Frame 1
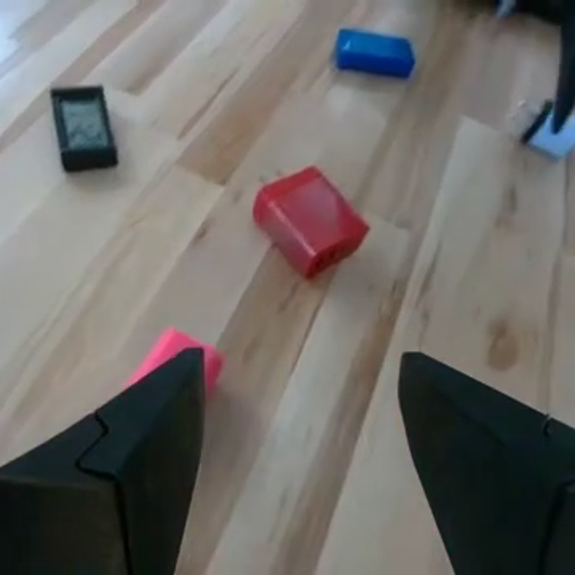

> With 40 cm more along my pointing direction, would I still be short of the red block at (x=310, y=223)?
No
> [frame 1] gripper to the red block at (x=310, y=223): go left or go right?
Right
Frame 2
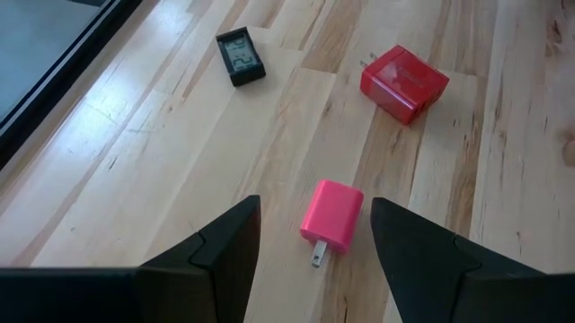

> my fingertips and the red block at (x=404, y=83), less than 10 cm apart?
No
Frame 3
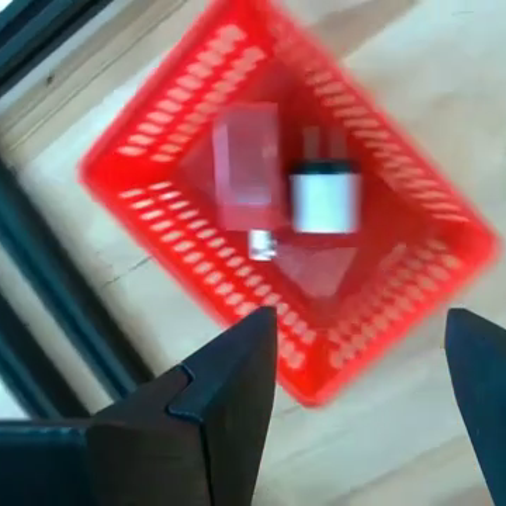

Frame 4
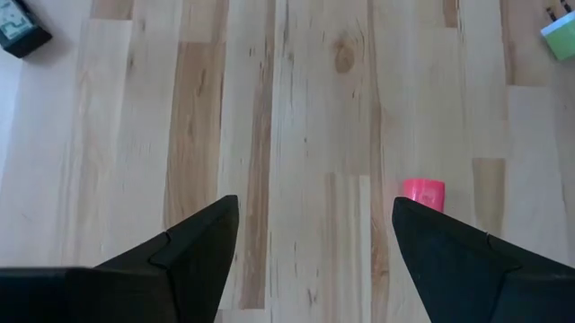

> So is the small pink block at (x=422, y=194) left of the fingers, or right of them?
Right
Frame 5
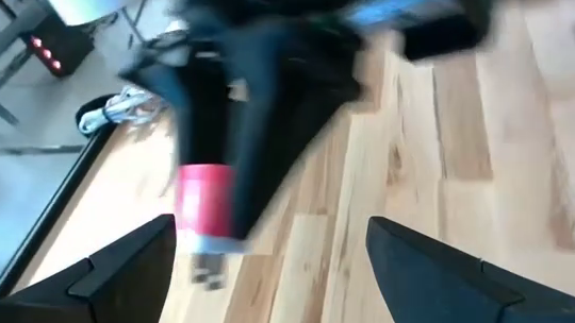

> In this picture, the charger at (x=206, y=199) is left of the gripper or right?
Left
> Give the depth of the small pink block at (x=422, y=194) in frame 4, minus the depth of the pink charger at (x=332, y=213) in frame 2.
3.6 cm
